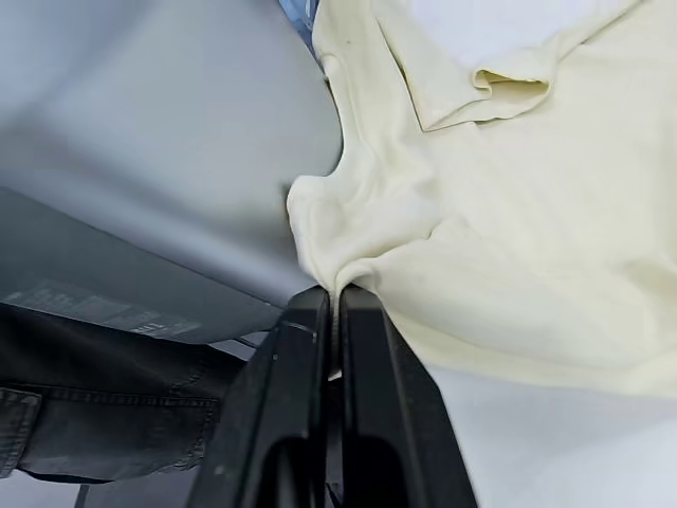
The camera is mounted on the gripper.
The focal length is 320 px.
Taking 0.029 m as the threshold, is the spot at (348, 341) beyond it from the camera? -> yes
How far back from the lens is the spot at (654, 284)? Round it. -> The camera is separated from the spot at (654, 284) by 0.15 m.
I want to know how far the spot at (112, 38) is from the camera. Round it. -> The image puts the spot at (112, 38) at a depth of 0.10 m.
